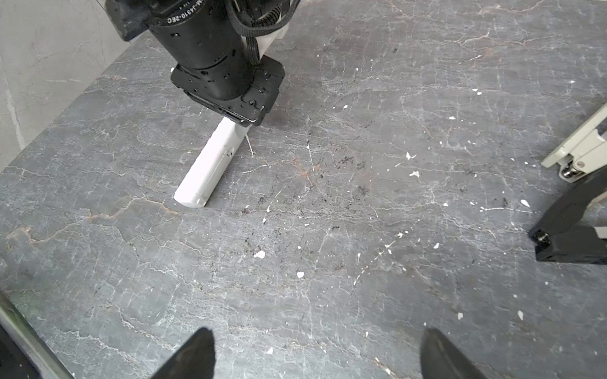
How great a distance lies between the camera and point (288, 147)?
376 millimetres

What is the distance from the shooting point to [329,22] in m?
0.470

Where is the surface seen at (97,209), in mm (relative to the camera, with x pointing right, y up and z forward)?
(-284, -25, 405)

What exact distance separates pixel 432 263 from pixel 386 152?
0.132 metres

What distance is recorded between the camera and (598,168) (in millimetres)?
251

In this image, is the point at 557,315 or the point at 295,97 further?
the point at 295,97

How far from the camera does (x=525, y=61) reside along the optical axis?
350mm

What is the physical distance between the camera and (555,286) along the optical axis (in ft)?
0.790

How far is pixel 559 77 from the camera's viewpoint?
328mm

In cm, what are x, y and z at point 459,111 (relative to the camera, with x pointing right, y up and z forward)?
(19.9, 9.4, 34.0)

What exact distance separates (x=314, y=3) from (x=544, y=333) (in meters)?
0.549

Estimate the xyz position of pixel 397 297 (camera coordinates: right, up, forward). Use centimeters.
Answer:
(9.2, -9.8, 26.8)

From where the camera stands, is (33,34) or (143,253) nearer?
(143,253)

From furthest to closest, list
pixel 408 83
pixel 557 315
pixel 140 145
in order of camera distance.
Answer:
pixel 140 145, pixel 408 83, pixel 557 315

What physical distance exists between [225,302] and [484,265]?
0.266 m

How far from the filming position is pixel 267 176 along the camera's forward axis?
36.3 cm

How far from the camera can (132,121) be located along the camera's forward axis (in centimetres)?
47.3

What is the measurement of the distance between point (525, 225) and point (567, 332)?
0.292 feet

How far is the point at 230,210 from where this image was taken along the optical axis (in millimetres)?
355

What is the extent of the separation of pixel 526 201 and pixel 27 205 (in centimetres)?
66.4

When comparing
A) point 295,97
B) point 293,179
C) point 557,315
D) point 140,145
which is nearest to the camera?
point 557,315

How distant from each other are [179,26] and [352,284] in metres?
0.251
